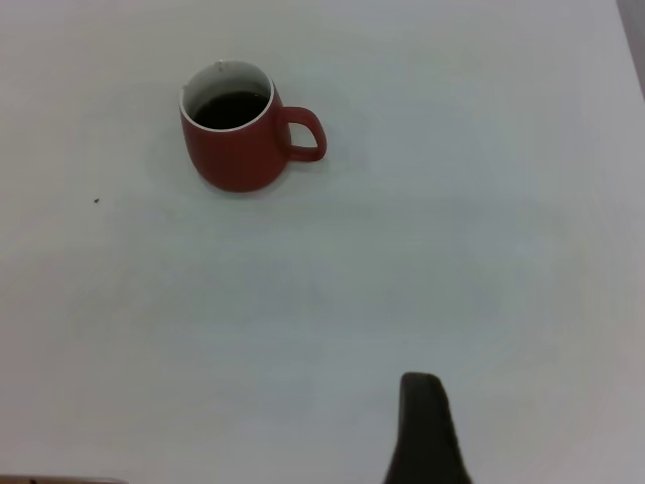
Q1. The cup at [237, 146]: how wide (inches)? Reply in plain English.
A1. The width of the cup at [237, 146] is 3.5 in.

Q2. Report the depth value at the cup at [237, 146]. Use inches. Reply in plain English.
A2. The camera's distance to the cup at [237, 146] comes out to 19.6 in.

